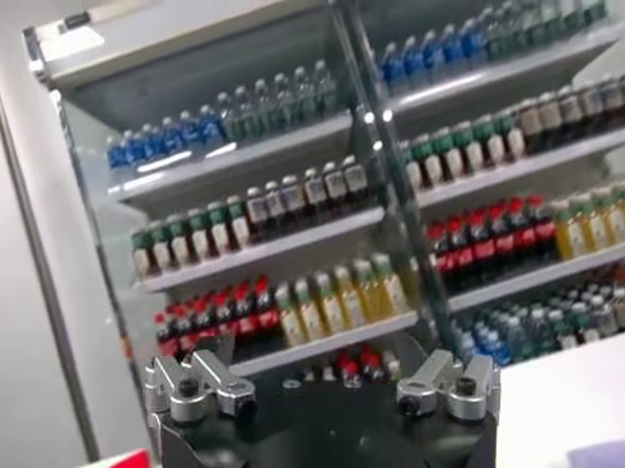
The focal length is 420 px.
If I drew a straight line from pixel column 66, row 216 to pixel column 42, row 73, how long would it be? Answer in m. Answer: 0.93
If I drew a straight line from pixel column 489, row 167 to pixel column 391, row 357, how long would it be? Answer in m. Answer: 0.73
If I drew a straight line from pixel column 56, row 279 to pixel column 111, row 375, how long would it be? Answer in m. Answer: 0.54
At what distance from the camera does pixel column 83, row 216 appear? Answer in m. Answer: 1.97
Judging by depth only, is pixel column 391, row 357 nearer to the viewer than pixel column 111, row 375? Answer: yes
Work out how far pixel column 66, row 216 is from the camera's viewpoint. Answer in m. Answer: 1.97
